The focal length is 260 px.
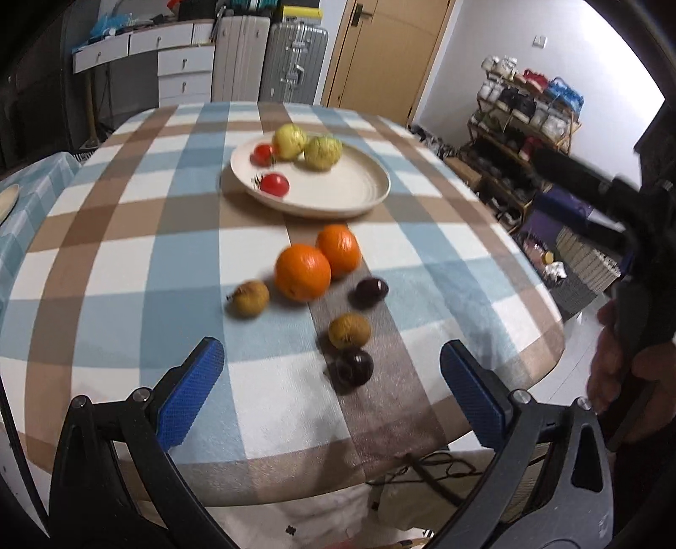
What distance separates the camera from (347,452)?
0.153m

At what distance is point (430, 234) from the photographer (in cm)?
35.3

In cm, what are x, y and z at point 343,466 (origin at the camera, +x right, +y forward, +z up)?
(0.9, 14.5, -14.3)

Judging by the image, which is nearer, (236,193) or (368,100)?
(236,193)

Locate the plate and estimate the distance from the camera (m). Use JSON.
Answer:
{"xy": [338, 194], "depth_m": 0.355}

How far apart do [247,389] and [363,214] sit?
259mm

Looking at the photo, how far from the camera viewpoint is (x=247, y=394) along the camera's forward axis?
0.547 ft

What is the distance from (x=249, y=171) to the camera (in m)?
0.344

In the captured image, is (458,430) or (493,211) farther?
(493,211)

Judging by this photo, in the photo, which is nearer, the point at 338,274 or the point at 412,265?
the point at 338,274

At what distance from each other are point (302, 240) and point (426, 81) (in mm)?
2915

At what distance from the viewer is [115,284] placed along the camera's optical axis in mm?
189

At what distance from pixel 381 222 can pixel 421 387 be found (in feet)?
0.717

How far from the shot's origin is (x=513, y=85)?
3.726 feet

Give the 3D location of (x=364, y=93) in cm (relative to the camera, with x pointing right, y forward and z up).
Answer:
(33.2, 220.0, 174.6)

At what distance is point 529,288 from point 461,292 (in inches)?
6.78

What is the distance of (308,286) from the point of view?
8.08 inches

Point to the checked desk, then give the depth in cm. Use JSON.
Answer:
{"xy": [127, 237], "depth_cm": 22.7}

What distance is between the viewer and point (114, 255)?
0.208m
